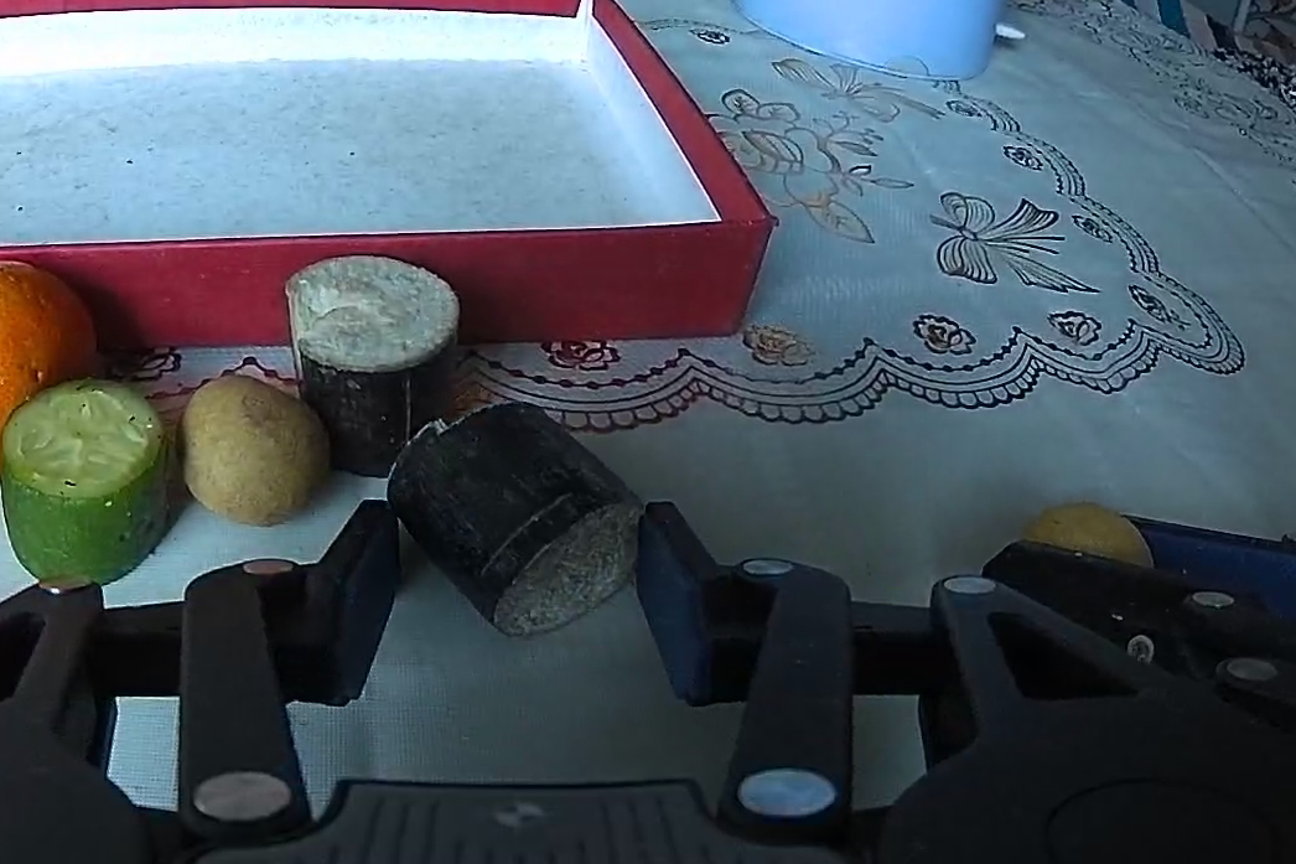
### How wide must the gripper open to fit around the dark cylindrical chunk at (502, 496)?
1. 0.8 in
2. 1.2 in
2. 1.2 in

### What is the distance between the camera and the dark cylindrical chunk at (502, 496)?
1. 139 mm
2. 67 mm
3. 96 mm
1. 139 mm

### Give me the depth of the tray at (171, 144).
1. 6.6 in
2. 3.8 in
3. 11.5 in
3. 11.5 in

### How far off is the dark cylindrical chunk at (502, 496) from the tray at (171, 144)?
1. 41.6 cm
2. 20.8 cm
2. 20.8 cm

